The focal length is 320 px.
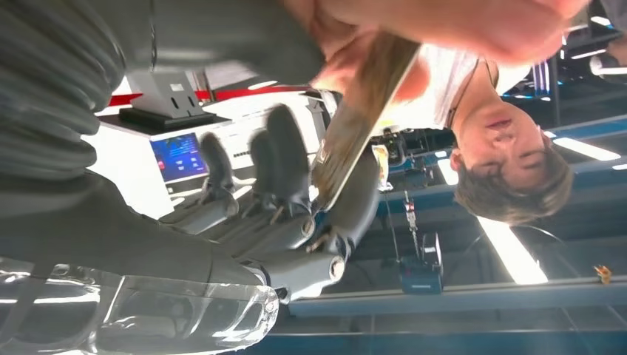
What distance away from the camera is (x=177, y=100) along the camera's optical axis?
1.26 m

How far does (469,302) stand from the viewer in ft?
7.14

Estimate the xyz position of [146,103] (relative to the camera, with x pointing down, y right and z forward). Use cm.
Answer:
(-30.0, -64.3, 122.0)

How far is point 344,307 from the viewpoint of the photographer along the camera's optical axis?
99.76 inches

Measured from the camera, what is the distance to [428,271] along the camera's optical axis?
202.3 cm

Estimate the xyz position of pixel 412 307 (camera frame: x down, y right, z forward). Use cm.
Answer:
(92.2, 73.4, 232.8)

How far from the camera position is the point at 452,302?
2214 millimetres

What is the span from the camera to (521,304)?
205.8 centimetres

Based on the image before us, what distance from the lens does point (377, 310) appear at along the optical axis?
96.34 inches

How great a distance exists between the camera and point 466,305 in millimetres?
2187

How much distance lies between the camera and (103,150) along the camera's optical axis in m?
3.04

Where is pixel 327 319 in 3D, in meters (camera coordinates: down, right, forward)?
(1.150, 0.126, 2.658)
